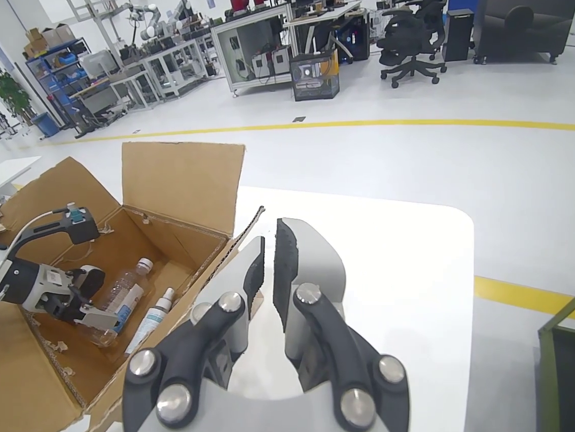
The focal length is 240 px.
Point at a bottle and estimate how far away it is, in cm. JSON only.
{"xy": [121, 297], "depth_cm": 45.5}
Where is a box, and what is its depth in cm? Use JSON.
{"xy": [29, 387], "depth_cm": 23.3}
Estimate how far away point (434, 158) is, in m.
1.489
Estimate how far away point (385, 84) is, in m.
2.403
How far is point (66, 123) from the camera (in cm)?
457.8
